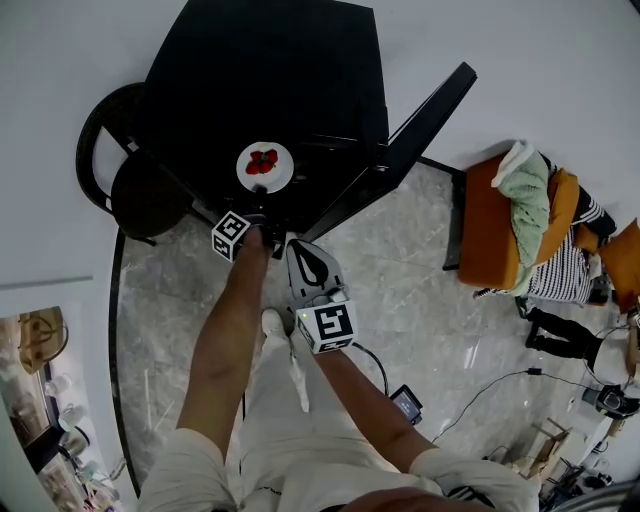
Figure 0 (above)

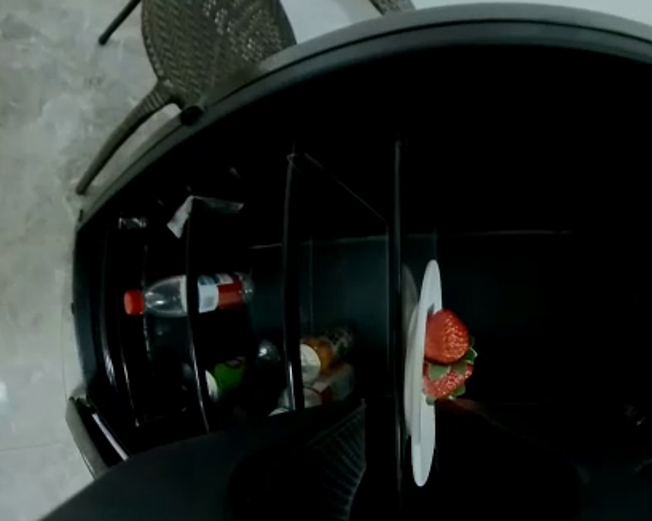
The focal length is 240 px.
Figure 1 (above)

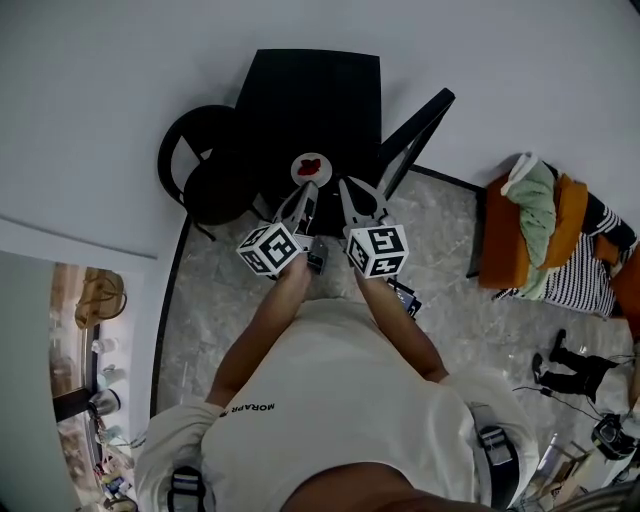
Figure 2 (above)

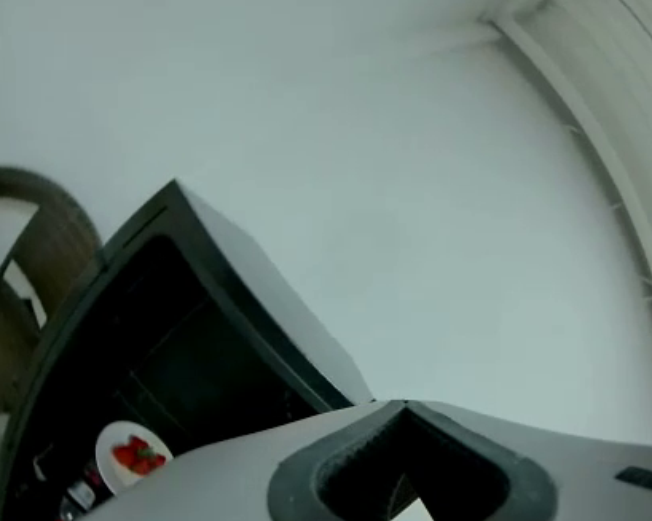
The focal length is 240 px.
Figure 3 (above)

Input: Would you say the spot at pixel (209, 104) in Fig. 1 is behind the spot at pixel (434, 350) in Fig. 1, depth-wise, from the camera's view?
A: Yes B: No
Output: A: Yes
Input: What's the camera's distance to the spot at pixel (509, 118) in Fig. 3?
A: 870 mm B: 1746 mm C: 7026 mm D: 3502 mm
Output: A: 870 mm
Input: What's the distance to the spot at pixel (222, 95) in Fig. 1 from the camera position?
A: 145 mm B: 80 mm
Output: A: 145 mm
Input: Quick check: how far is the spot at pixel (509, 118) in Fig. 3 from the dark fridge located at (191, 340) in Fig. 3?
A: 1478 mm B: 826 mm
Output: A: 1478 mm
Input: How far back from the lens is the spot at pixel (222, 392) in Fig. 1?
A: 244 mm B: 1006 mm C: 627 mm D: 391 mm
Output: D: 391 mm
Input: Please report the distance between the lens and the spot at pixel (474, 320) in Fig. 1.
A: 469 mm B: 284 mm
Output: B: 284 mm
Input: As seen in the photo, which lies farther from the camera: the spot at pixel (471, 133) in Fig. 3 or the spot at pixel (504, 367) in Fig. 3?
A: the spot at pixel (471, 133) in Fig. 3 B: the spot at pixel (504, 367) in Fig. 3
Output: A: the spot at pixel (471, 133) in Fig. 3
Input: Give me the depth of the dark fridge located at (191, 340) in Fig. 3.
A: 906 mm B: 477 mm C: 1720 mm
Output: B: 477 mm
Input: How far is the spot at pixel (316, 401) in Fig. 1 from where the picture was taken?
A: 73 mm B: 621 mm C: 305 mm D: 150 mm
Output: C: 305 mm
